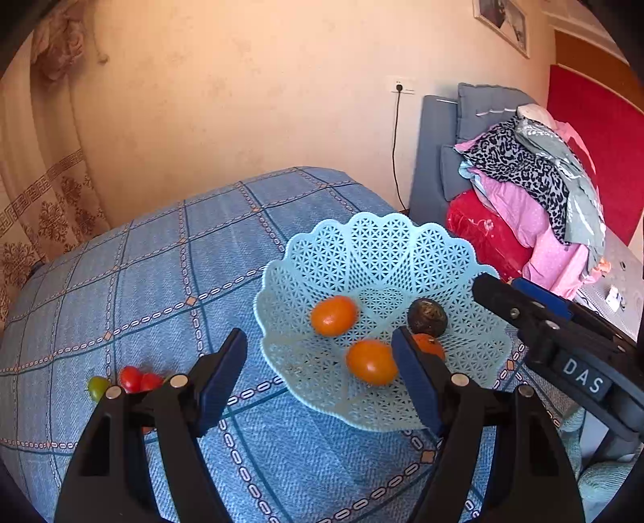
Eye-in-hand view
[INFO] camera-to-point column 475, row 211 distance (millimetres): 1104
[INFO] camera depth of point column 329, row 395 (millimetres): 151
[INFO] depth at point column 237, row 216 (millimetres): 370
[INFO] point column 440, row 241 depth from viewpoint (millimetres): 240
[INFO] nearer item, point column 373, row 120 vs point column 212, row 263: point column 212, row 263
